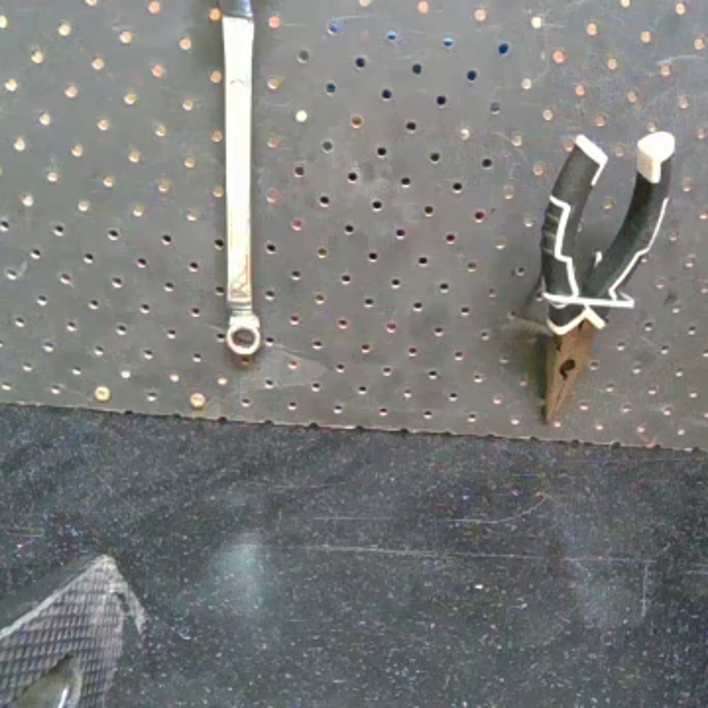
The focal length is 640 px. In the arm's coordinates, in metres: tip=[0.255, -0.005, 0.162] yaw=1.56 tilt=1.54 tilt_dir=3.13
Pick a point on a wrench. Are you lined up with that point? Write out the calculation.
Wrench: at (238, 177)
Where the gripper would land if lowered vertically: below the image
Gap right in the image ~ -0.100 m
Gap up in the image ~ 0.234 m
Image right, in the arm's axes = (cos(yaw), sin(yaw)) = (cos(1.56), sin(1.56)) = (0.011, 1.000)
Image up, in the arm's axes = (-sin(yaw), cos(yaw)) = (-1.000, 0.011)
Move = gap right * image right + gap up * image up = -0.100 * (0.011, 1.000) + 0.234 * (-1.000, 0.011) = (-0.235, -0.097) m
Target = tip + move = (0.255, -0.005) + (-0.235, -0.097) = (0.020, -0.102) m
Distance to move = sqrt((-0.235)**2 + (-0.097)**2) = 0.254 m
Lined up (within 0.02 m)? 0.254 >= 0.02, so no
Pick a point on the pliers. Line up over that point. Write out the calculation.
Pliers: at (589, 276)
Where the gripper would land if lowered vertically: below the image
Gap right in the image ~ 0.077 m
Gap up in the image ~ 0.238 m
Image right, in the arm's axes = (cos(yaw), sin(yaw)) = (cos(1.56), sin(1.56)) = (0.011, 1.000)
Image up, in the arm's axes = (-sin(yaw), cos(yaw)) = (-1.000, 0.011)
Move = gap right * image right + gap up * image up = 0.077 * (0.011, 1.000) + 0.238 * (-1.000, 0.011) = (-0.237, 0.080) m
Target = tip + move = (0.255, -0.005) + (-0.237, 0.080) = (0.018, 0.075) m
Distance to move = sqrt((-0.237)**2 + 0.080**2) = 0.250 m
Lined up to begin with (within 0.02 m)? 0.250 >= 0.02, so no
